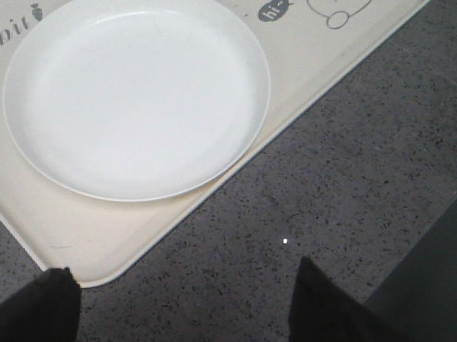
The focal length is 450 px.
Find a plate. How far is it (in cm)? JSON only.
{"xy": [134, 100], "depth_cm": 33.0}
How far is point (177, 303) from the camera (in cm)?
27.1
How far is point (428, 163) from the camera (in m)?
0.31
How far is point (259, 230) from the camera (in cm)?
29.0
